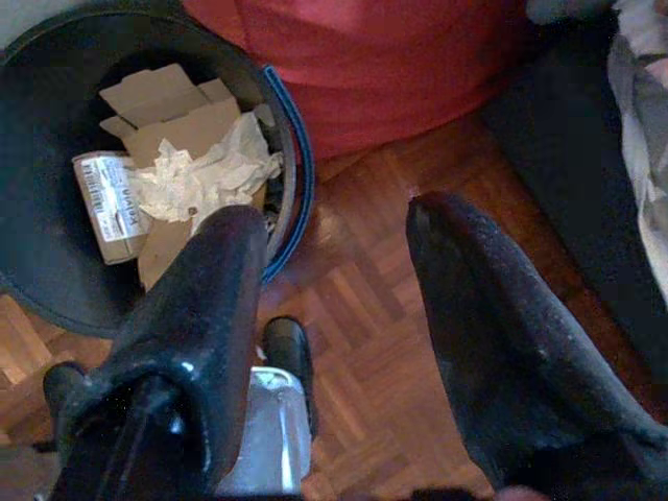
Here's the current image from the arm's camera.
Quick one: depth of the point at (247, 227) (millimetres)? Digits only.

85

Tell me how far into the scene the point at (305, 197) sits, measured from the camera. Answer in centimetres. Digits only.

43.4

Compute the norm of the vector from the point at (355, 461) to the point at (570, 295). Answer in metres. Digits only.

0.417

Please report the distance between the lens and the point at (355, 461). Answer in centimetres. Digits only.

63.9

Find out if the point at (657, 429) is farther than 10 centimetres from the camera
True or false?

false

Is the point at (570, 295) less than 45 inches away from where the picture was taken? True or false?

true

